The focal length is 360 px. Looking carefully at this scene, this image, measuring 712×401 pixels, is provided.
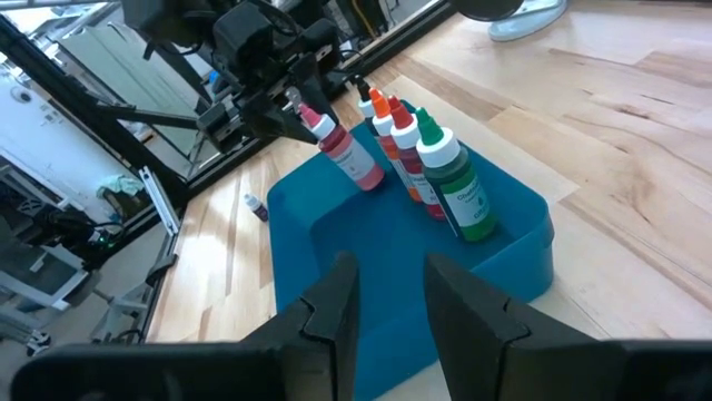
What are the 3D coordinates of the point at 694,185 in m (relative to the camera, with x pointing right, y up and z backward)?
(0.222, 0.011, -0.236)

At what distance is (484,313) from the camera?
68 mm

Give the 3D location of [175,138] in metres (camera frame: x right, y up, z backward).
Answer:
(-1.806, 0.636, -3.571)

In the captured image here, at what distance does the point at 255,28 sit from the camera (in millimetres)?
337

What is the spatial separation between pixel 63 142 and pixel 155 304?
12.743 feet

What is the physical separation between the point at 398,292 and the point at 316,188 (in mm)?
175

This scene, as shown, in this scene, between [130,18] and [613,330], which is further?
[130,18]

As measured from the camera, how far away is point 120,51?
3508mm

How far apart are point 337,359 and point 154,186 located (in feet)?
2.456

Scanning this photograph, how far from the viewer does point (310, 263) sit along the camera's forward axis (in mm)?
381

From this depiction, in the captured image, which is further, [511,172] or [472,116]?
[472,116]

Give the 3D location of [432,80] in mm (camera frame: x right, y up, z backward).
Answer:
(113, 184, -546)

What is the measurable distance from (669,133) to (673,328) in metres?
0.160

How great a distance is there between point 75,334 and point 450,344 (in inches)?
129.96

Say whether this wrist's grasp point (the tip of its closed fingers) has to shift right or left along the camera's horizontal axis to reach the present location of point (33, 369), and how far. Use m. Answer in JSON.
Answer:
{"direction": "left", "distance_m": 0.043}

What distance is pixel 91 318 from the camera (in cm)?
250.0

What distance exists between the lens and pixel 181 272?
21.46 inches

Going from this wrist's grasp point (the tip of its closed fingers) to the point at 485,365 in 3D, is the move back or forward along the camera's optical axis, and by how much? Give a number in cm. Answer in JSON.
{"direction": "back", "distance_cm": 4.3}

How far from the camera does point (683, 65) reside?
12.20 inches

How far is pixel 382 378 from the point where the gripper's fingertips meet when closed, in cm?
15.2

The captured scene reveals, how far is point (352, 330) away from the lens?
84 millimetres

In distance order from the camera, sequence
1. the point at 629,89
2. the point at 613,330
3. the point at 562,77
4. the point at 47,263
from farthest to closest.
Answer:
the point at 47,263 → the point at 562,77 → the point at 629,89 → the point at 613,330

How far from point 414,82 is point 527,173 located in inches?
12.26

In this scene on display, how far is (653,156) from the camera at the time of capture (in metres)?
0.266

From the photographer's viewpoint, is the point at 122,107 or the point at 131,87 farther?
the point at 131,87

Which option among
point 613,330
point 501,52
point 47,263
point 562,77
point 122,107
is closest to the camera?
point 613,330

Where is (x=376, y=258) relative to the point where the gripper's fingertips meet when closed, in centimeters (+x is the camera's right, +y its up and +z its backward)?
(0.8, -3.5, -23.6)
